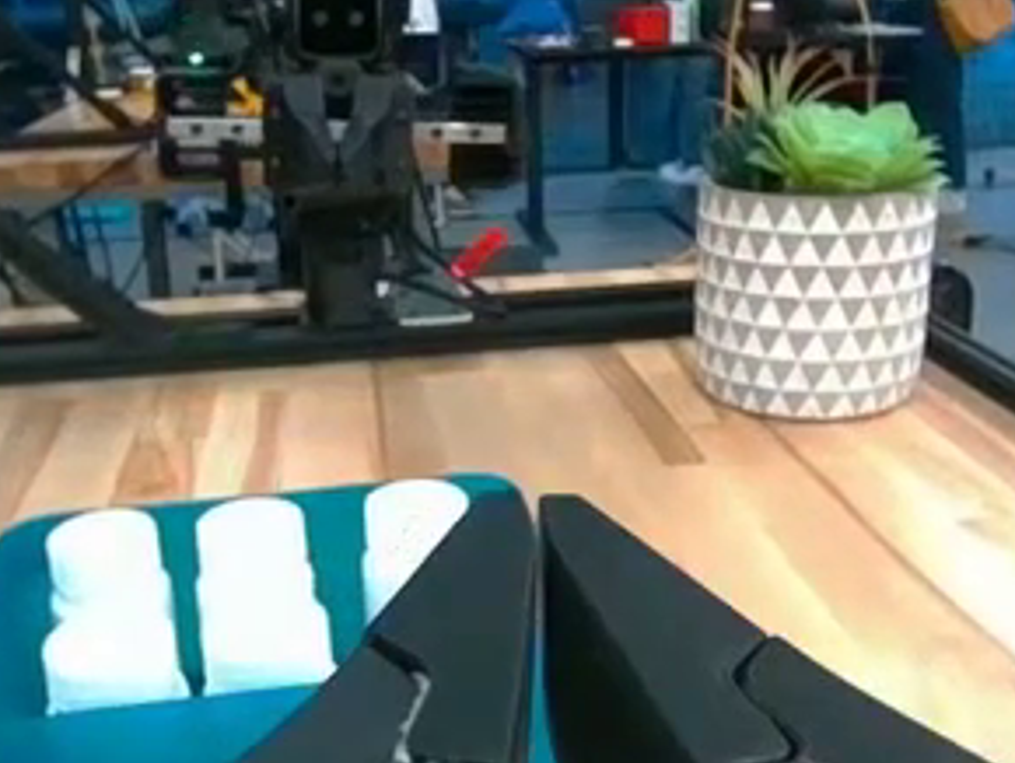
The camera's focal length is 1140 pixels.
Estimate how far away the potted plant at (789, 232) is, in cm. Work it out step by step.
Physical span ~ 12.5 cm
Edge pixels: (698, 224), (931, 246)
Apparent span = sqrt((931 - 698)**2 + (246 - 224)**2) = 234 px
Depth = focal length * physical span / apparent span = 1140 * 12.5 / 234 = 60.9 cm
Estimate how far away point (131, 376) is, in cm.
75.5
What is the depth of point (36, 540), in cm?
40.7
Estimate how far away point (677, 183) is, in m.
5.284
